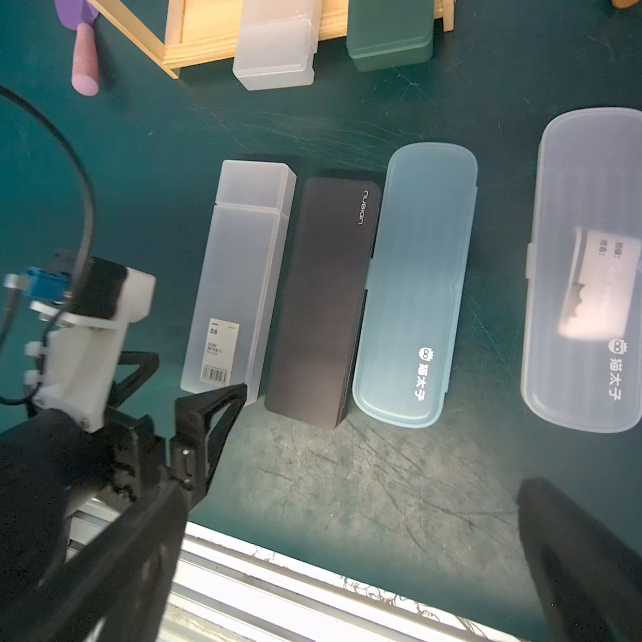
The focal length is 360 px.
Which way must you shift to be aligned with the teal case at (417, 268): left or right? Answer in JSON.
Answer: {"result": "right"}
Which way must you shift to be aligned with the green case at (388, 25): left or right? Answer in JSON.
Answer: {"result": "right"}
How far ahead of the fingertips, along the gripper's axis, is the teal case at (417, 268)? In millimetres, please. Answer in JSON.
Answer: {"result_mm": 216}
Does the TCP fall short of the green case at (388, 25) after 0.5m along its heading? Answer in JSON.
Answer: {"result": false}
